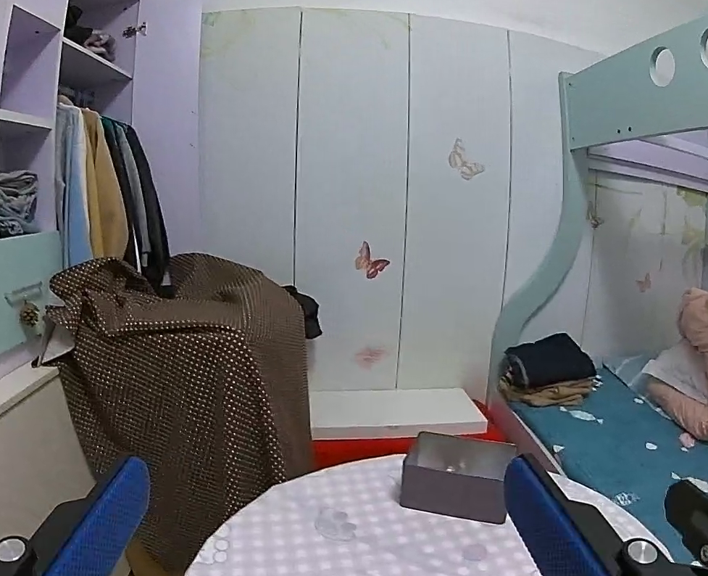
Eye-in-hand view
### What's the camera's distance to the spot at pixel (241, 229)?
5.1 ft.

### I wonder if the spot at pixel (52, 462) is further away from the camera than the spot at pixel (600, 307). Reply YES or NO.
NO.

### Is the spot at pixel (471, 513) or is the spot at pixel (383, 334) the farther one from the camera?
The spot at pixel (383, 334).

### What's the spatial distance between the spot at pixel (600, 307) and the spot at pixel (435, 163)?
3.0 ft.

